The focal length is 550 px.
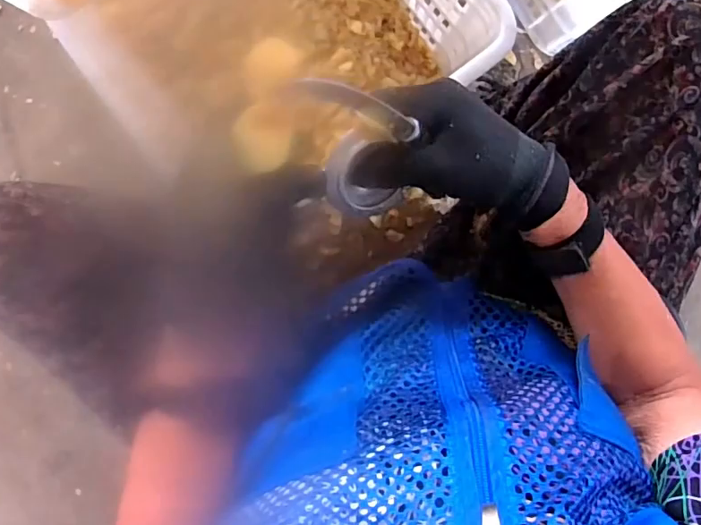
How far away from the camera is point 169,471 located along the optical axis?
334 mm

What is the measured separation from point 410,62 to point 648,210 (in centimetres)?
38.2

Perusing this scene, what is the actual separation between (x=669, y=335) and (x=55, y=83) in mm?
809

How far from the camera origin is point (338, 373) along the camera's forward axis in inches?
14.43

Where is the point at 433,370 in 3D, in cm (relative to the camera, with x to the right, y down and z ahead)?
(5.6, 7.0, 35.7)

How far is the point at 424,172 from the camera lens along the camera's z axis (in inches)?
13.08

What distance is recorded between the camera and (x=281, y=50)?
0.279 m

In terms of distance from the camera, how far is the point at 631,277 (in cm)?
32.7

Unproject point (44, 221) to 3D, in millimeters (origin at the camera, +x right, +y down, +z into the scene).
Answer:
(-216, -28, 348)

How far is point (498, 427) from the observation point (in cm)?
27.3

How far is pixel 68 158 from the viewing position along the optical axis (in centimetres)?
72.1

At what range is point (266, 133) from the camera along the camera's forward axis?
0.293 meters

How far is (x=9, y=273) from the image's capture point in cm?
33.2

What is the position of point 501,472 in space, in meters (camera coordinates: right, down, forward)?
(0.079, 0.101, 0.251)
